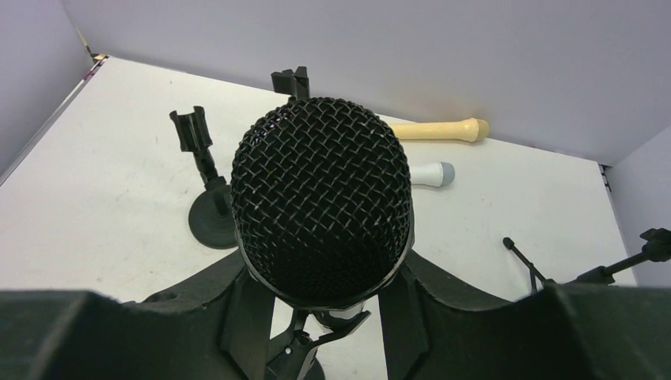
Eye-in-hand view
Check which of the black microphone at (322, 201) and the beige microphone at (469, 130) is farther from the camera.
the beige microphone

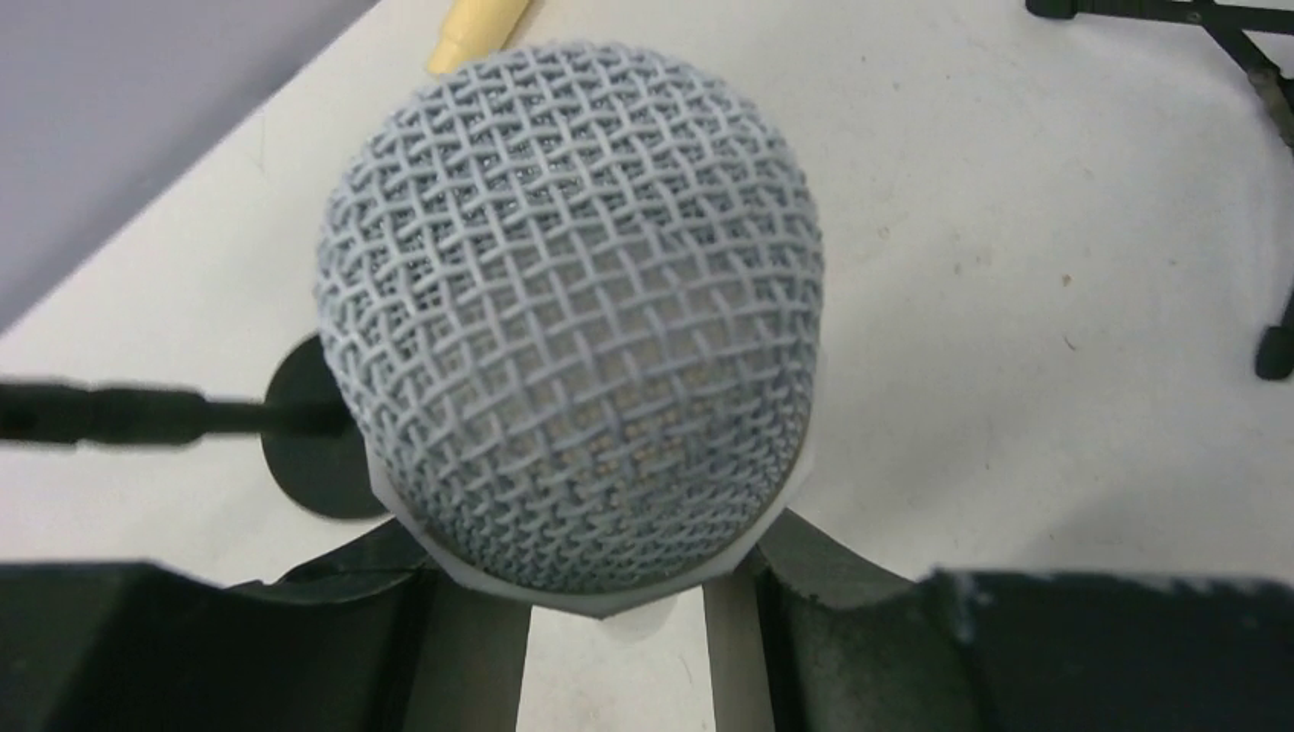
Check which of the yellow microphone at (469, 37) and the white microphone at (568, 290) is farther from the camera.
the yellow microphone

